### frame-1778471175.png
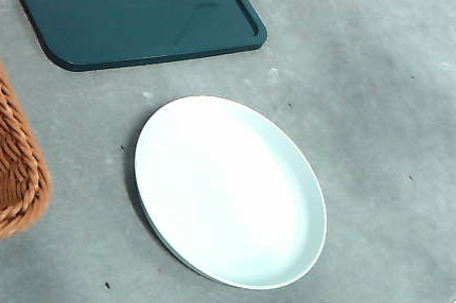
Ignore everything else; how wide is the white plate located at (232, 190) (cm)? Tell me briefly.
18.7 centimeters, roughly.

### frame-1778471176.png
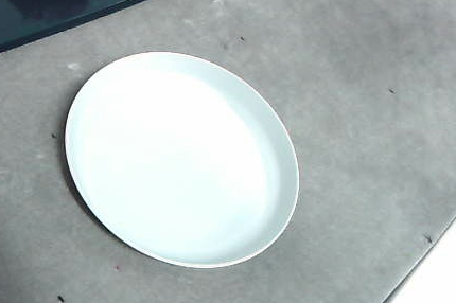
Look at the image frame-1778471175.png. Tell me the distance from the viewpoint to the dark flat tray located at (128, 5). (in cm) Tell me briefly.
Approximately 48.4 centimeters.

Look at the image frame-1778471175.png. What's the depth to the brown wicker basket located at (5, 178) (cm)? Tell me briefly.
Somewhere near 30.1 centimeters.

